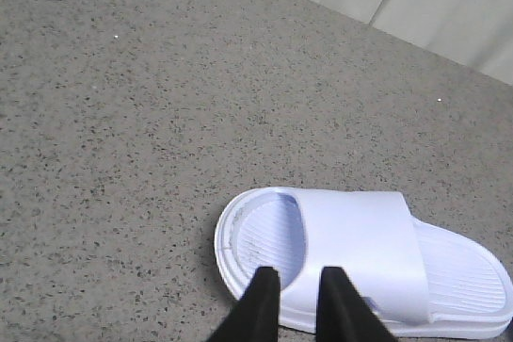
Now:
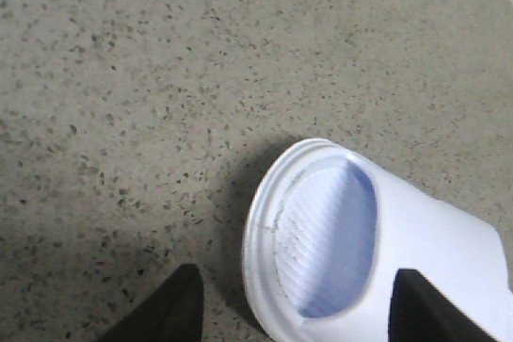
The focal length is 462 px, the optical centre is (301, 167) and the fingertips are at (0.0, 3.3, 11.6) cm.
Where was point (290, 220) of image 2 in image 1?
[247, 242]
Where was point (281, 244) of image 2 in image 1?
[244, 257]
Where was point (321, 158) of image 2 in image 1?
[253, 198]
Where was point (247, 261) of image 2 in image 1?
[223, 274]
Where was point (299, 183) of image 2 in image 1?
[244, 218]
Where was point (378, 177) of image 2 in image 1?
[298, 194]
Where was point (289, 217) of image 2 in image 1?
[245, 240]
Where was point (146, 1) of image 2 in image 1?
[115, 158]
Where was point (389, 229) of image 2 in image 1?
[313, 219]
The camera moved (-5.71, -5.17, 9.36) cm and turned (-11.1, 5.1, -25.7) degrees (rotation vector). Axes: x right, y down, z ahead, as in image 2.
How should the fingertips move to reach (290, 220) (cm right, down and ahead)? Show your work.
Match in image 1: (247, 242)
Lens distortion: small
With the camera's turn undone = (247, 242) rotated by (11.1, -5.1, 25.7) degrees = (199, 115)
Parallax in y = 115 - 220 = -105 px
Pixels from centre = 115 - 167 = -52 px
Depth = (focal length · move down - pixels from centre · move ahead) / parallax = (462 · (-5.17) - (-52) · 9.36) / (-105) = (-2388.54 - (-486.72)) / (-105) = -1901.82 / (-105) = 18.1 cm
Right of the camera = (x - centre x) · depth / focal length = (290 - 301) · 18.1 / 462 = -0.4 cm
Down from the camera = (y - centre y) · depth / focal length = (220 - 167) · 18.1 / 462 = 2.1 cm
Offset = (right, down, depth) - fingertips = (-0.4, 2.1, 18.1) - (0.0, 3.3, 11.6) = (-0.4, -1.2, 6.5) cm
Would the fingertips close on that exact spot? no
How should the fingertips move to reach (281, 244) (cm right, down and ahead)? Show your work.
Match in image 1: (244, 257)
Lens distortion: small
With the camera's turn undone = (244, 257) rotated by (11.1, -5.1, 25.7) degrees = (190, 127)
Parallax in y = 127 - 244 = -117 px
Pixels from centre = 127 - 167 = -40 px
Depth = (focal length · move down - pixels from centre · move ahead) / parallax = (462 · (-5.17) - (-40) · 9.36) / (-117) = (-2388.54 - (-374.4)) / (-117) = -2014.14 / (-117) = 17.2 cm
Right of the camera = (x - centre x) · depth / focal length = (281 - 301) · 17.2 / 462 = -0.7 cm
Down from the camera = (y - centre y) · depth / focal length = (244 - 167) · 17.2 / 462 = 2.9 cm
Offset = (right, down, depth) - fingertips = (-0.7, 2.9, 17.2) - (0.0, 3.3, 11.6) = (-0.7, -0.4, 5.6) cm
Would the fingertips close on that exact spot? no
